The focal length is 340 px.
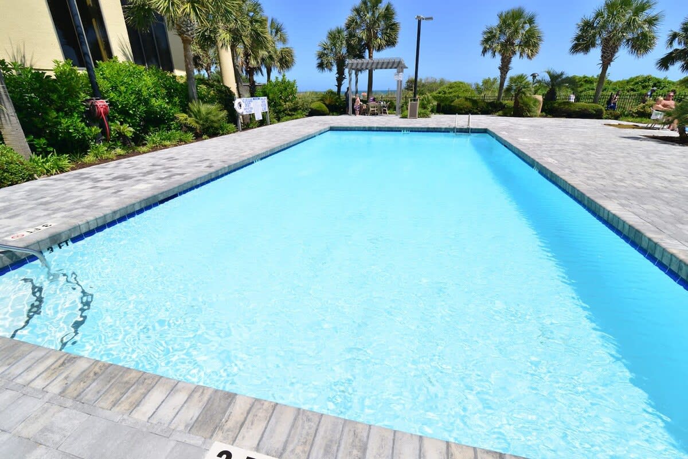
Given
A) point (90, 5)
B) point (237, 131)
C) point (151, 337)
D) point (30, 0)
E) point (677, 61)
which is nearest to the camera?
point (151, 337)

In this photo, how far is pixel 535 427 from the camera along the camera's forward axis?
2516mm

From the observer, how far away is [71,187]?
6.89 m

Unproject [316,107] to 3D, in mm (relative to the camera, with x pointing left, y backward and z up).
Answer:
(1974, -24297, 8853)

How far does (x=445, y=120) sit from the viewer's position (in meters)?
19.8

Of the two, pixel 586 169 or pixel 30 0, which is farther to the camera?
pixel 30 0

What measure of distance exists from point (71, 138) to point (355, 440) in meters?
10.9

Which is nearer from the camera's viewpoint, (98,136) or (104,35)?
(98,136)

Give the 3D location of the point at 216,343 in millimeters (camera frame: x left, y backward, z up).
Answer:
(1297, -3408, -1160)

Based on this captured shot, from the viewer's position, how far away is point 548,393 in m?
2.80

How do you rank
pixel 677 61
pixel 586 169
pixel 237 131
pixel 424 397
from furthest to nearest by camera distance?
pixel 677 61 → pixel 237 131 → pixel 586 169 → pixel 424 397

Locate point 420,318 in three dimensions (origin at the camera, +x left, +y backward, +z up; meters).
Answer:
(-0.86, -3.77, -1.00)

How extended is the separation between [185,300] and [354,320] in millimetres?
2087

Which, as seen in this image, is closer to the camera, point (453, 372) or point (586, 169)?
point (453, 372)

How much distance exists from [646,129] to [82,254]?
20680 millimetres

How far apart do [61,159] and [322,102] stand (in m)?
19.2

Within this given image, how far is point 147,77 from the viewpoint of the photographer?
11148 mm

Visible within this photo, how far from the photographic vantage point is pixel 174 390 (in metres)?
2.31

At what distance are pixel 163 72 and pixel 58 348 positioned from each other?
12.6 m

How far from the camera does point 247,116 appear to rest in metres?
17.7

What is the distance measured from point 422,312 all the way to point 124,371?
289 cm

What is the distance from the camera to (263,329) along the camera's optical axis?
3.62 meters

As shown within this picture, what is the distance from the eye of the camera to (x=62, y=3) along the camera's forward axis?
1061 cm
